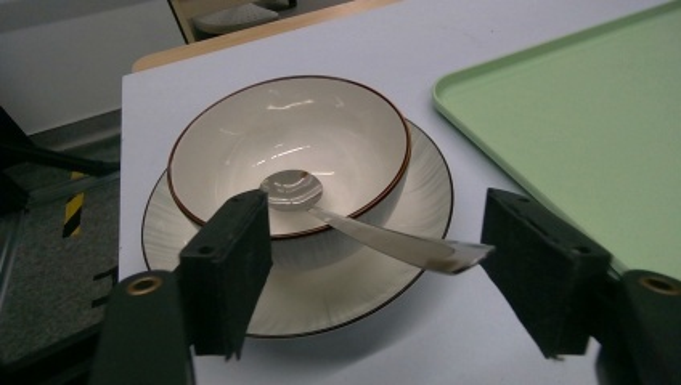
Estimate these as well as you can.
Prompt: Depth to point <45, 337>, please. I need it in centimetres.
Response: I'd say 82.4 centimetres.

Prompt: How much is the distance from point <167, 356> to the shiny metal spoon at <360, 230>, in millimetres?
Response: My estimate is 56 millimetres.

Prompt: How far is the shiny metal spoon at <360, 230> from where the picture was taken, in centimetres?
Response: It's 9.5 centimetres away.

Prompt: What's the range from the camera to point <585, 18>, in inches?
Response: Roughly 14.9 inches.

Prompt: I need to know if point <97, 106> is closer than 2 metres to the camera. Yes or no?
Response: Yes

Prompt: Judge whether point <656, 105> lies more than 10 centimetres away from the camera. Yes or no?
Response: Yes

